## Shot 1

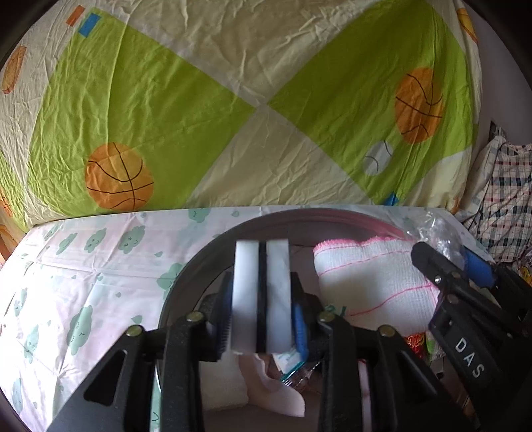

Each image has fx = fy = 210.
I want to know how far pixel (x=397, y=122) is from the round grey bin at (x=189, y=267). 37.9cm.
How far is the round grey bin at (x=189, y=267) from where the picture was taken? 15.1cm.
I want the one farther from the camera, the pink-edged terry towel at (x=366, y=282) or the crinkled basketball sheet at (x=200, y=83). The crinkled basketball sheet.
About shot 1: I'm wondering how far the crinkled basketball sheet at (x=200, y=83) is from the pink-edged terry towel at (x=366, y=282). 28.6cm.
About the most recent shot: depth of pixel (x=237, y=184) 33.8cm.
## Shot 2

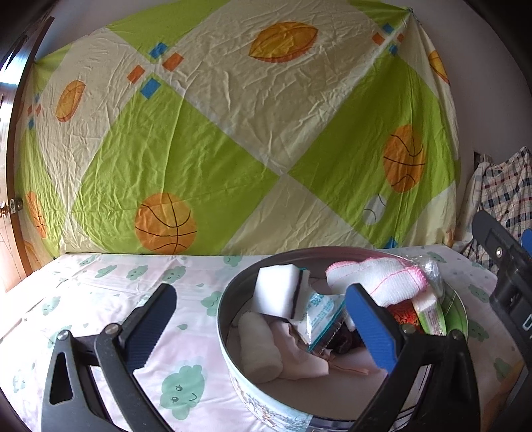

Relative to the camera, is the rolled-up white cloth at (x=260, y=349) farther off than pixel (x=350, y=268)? No.
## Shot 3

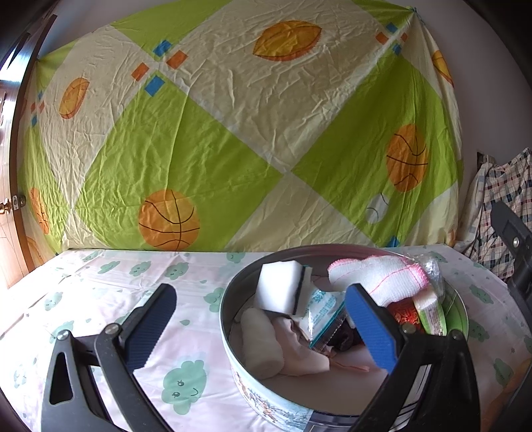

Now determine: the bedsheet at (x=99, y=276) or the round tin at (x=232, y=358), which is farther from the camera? The bedsheet.
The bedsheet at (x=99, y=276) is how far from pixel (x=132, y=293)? 13.5cm.
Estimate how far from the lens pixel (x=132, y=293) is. 28.4cm.
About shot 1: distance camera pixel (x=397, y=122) 25.9cm.
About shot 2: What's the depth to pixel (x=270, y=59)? 29.2cm.
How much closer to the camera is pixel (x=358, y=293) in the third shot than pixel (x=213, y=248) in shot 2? 34.3cm.
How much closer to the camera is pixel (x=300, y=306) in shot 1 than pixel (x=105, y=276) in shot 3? 24.7cm.
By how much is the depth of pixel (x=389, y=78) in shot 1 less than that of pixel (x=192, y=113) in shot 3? 11.0cm.
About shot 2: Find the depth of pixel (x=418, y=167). 36.3cm.
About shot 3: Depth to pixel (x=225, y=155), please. 35.4cm.
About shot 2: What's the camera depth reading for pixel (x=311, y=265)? 29.8cm.
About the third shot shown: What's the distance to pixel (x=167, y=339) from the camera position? 20.2cm.
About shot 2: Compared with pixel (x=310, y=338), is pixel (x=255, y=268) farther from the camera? Yes.
